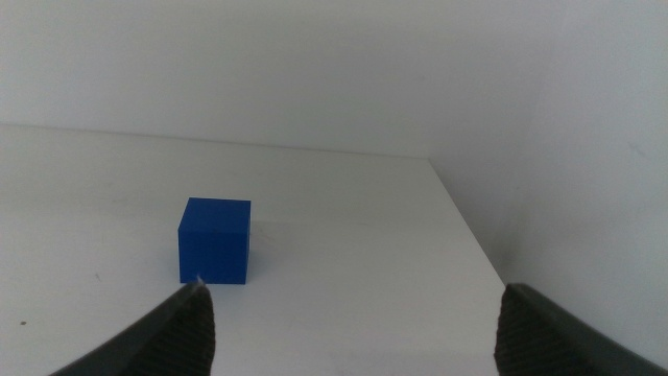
Distance of the blue cube at (214, 228) from the lens in centimeters? Answer: 36.3 centimeters
Left or right: where is the blue cube at (214, 228) relative to the jaws? Answer: left
